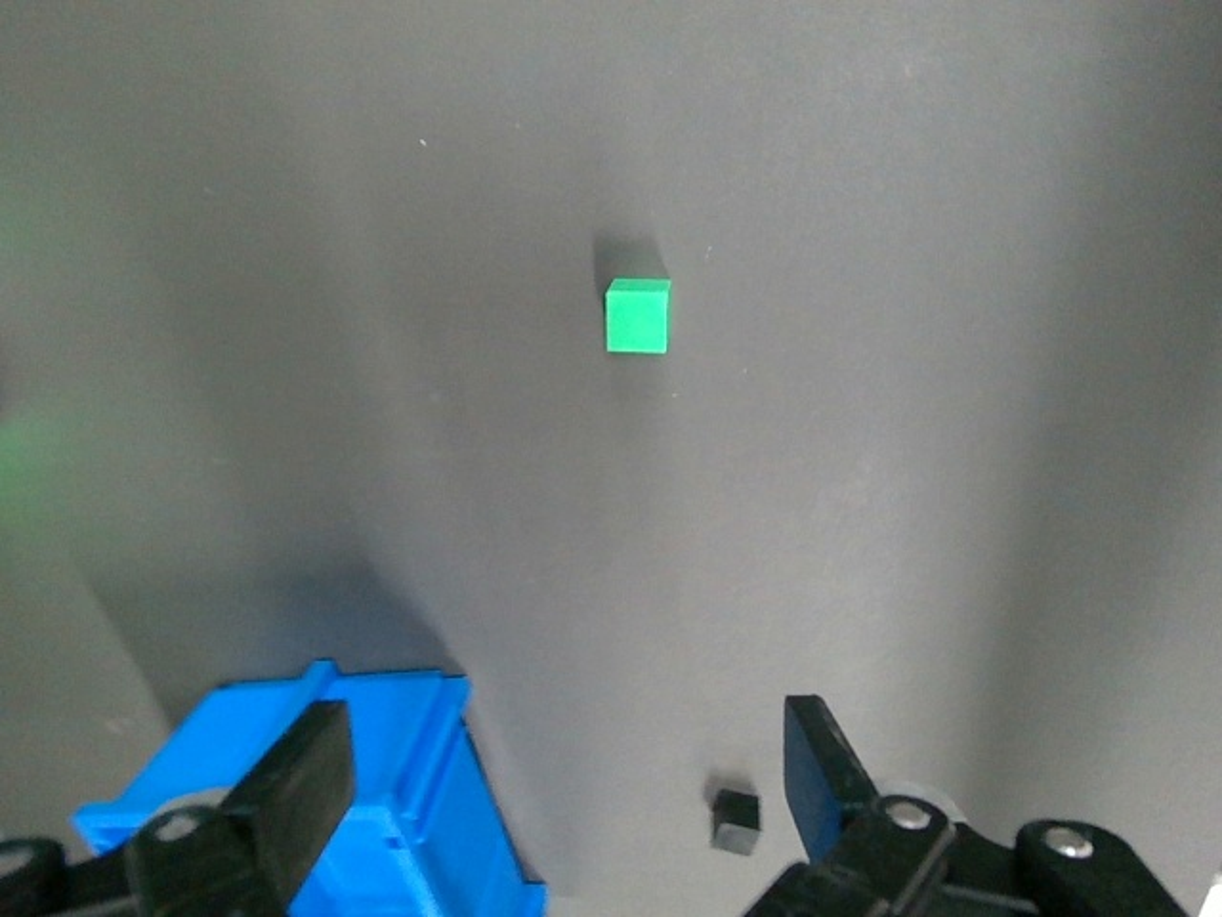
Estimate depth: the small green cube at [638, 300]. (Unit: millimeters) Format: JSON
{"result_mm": 435}

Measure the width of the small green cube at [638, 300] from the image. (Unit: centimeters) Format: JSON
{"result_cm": 3.6}

